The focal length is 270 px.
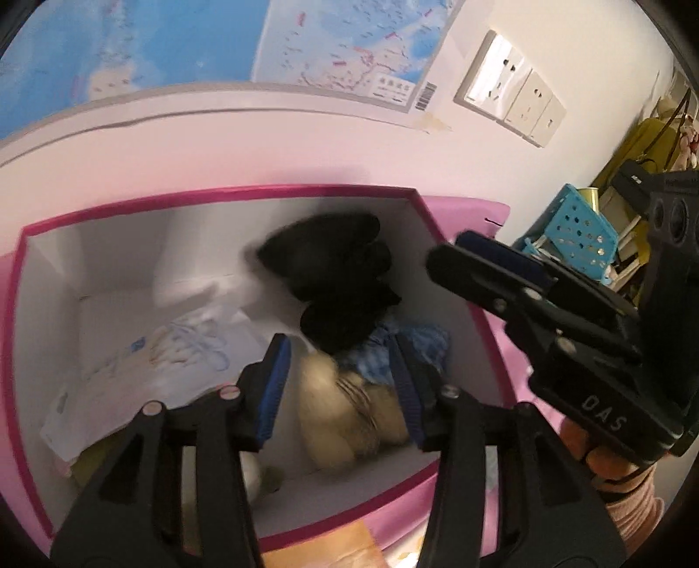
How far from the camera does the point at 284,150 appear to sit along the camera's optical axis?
18.6 centimetres

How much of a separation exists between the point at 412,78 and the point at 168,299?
25.9cm

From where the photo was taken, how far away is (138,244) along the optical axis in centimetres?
13.5

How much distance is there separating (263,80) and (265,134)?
4.3cm

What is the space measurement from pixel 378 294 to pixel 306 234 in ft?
0.25

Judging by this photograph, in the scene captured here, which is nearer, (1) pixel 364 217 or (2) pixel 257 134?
(2) pixel 257 134

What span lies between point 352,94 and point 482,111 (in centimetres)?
15.2

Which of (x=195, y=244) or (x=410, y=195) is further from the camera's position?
(x=410, y=195)

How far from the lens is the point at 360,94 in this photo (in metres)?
0.17

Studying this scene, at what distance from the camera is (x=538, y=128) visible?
257 mm

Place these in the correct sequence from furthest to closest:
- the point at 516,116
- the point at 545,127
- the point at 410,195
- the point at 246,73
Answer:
the point at 545,127, the point at 516,116, the point at 410,195, the point at 246,73

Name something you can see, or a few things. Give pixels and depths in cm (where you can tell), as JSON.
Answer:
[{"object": "beige teddy bear", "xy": [349, 410], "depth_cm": 15.5}, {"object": "black cloth", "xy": [336, 279], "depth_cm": 19.3}, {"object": "pink box", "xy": [218, 194], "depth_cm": 13.4}, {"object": "clear plastic packet", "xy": [174, 349]}, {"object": "blue perforated basket", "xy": [576, 236]}, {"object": "blue checked bow", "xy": [415, 343]}]

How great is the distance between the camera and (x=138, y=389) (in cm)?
10.2

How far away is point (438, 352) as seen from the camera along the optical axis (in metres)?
0.18

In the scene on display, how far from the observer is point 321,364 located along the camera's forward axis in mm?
169

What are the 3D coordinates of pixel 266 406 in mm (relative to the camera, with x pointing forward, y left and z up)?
(79, 24, -44)

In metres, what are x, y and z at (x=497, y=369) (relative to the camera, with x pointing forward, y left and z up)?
(0.142, -0.102, -0.061)

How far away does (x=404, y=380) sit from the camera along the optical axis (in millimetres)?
87
